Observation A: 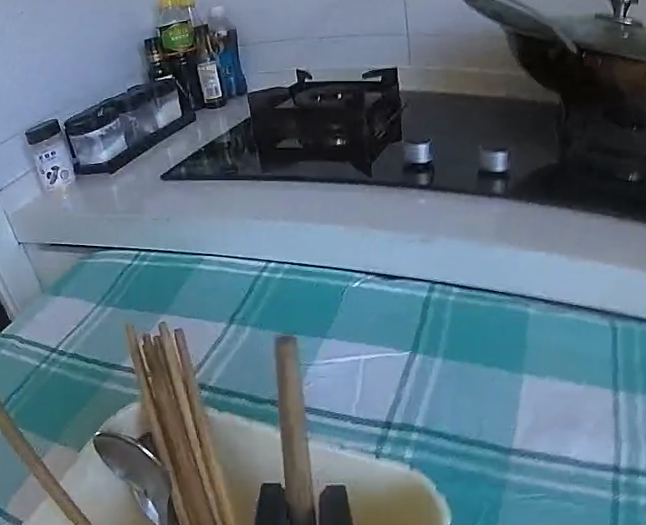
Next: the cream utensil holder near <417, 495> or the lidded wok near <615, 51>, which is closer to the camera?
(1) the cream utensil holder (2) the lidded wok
1
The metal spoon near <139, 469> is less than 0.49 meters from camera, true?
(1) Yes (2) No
1
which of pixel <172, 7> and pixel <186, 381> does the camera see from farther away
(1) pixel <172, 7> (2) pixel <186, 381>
1
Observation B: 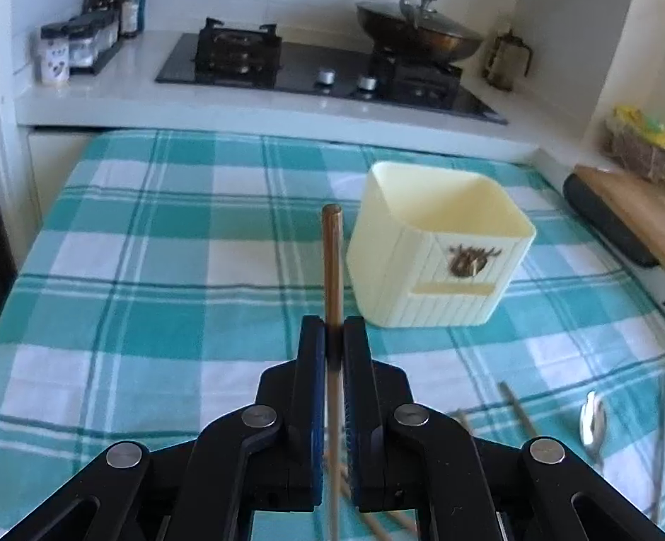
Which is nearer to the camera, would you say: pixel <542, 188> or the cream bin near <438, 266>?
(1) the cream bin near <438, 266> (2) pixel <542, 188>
1
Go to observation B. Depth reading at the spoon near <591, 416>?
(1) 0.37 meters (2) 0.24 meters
1
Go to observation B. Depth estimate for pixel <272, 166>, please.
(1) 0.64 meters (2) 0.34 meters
1
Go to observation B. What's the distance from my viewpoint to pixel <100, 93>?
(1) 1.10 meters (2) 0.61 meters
2
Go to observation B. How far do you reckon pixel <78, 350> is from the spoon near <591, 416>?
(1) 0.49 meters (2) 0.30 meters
1
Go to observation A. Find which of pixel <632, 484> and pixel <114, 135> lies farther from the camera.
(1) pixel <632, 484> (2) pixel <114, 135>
2
